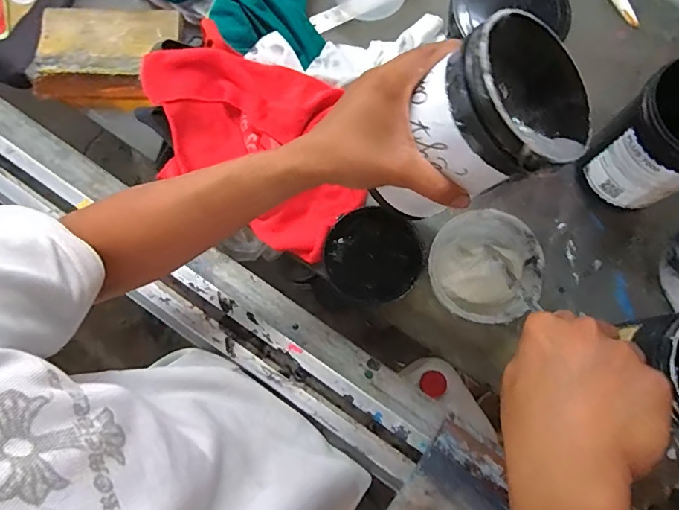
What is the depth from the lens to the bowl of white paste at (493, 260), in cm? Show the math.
Edges: (427, 265), (545, 265)
Physical size across the view ≈ 12.6 cm
Size in the image = 545 - 427 = 118 px
Focal length ≈ 460 px
Depth = focal length × physical size / size in the image = 460 × 12.6 / 118 = 49.1 cm
